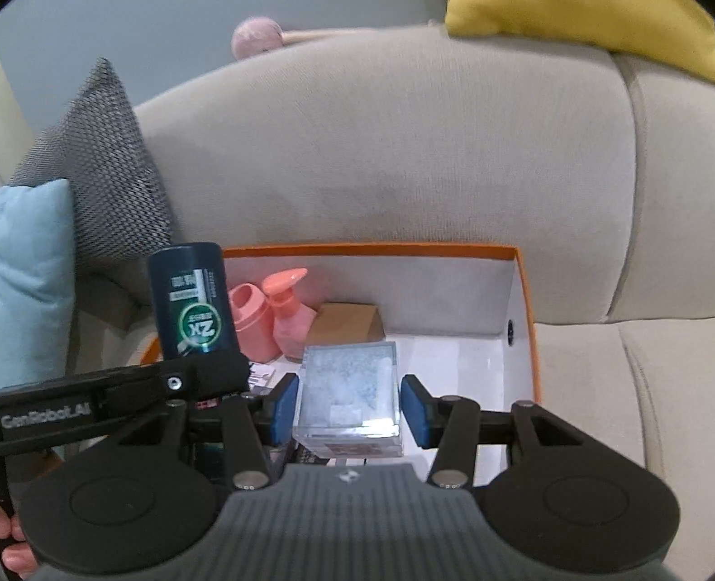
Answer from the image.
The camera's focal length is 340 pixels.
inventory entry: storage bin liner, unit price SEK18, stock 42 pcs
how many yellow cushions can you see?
just one
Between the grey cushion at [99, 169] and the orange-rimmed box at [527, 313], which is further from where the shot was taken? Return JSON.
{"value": "grey cushion"}
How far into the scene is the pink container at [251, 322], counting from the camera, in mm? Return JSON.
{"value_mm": 297}
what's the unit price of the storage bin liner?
the unit price is SEK18.
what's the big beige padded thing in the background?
a sofa
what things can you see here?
a sofa, cushions, a white box with an orange rim, a dark bottle, pink containers, a small brown box, a clear boxy item and a gripper
